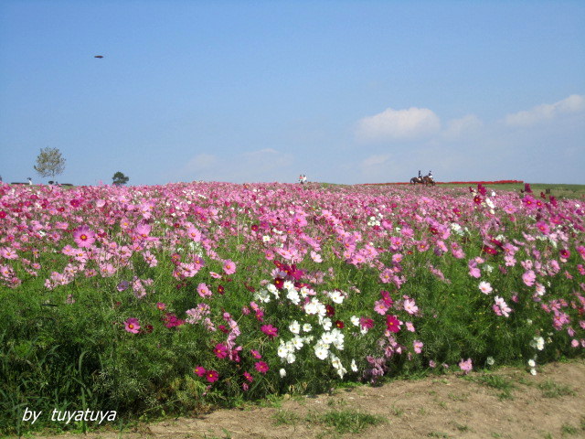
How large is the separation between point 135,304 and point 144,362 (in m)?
0.46

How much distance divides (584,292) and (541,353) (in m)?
1.24

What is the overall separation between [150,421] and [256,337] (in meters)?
0.95

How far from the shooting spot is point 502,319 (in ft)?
17.1

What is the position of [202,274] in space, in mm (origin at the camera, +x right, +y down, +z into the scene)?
(-742, 456, 4430)

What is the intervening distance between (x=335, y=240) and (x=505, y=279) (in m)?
1.92

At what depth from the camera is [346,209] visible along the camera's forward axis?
344 inches

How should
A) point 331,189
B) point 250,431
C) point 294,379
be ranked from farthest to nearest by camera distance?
point 331,189 → point 294,379 → point 250,431

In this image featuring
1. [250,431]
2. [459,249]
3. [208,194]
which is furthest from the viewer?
[208,194]

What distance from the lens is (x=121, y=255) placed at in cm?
413

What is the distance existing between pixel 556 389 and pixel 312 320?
2.21m

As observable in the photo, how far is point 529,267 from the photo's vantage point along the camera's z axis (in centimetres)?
546

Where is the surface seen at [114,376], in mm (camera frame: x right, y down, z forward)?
(-1108, 977, 3350)

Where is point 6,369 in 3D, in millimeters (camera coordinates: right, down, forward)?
(-1757, 919, 3307)

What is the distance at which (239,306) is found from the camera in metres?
4.18

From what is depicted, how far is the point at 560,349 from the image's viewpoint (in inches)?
221

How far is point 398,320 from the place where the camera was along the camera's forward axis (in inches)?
175

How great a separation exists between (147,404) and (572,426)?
306 cm

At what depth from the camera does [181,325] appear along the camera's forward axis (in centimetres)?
375

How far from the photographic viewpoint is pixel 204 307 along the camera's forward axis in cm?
385

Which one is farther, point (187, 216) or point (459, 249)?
point (187, 216)

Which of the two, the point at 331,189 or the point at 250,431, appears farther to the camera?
the point at 331,189

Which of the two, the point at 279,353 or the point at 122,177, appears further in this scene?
the point at 122,177
